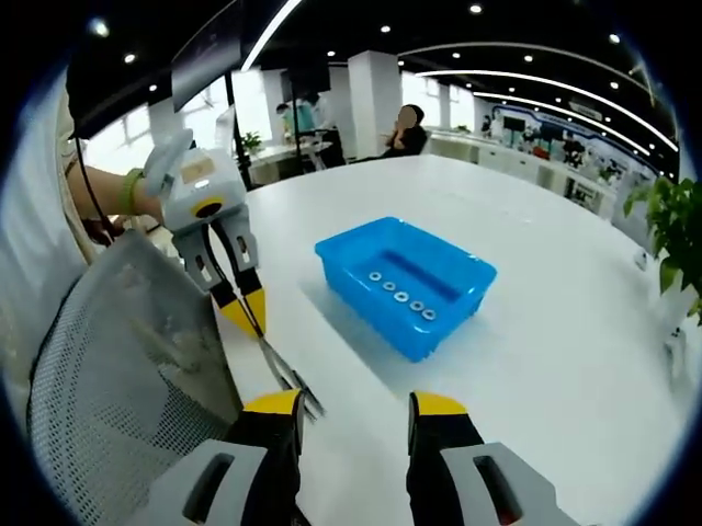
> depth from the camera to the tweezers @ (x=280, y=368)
197 mm
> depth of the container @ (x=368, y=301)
209 mm
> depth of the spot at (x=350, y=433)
148 mm
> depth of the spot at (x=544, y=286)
248 mm
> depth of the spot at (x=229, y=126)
639 mm
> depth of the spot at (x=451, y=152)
2916 mm
